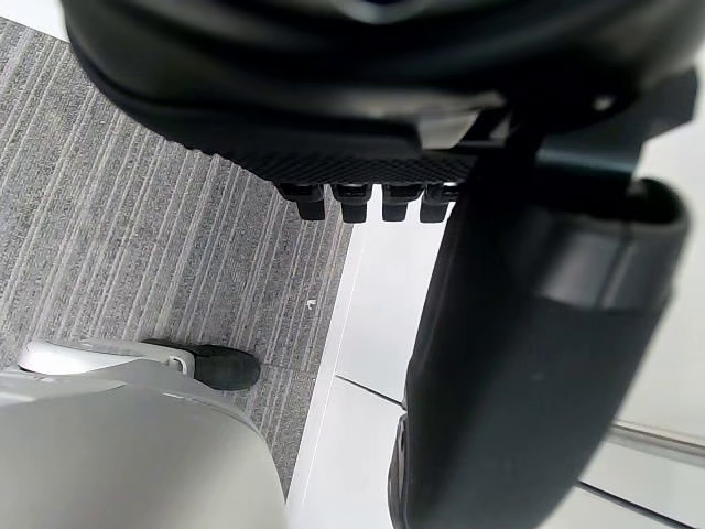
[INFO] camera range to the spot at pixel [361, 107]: 4.5 cm
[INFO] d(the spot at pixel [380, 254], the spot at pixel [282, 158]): 49.6 cm
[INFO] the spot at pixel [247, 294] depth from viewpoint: 58.8 cm
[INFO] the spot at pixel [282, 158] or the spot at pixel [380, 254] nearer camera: the spot at pixel [282, 158]
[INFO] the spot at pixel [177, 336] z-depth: 54.2 cm
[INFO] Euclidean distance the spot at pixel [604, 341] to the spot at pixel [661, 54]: 3.6 cm
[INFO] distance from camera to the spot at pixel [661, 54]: 4.0 cm
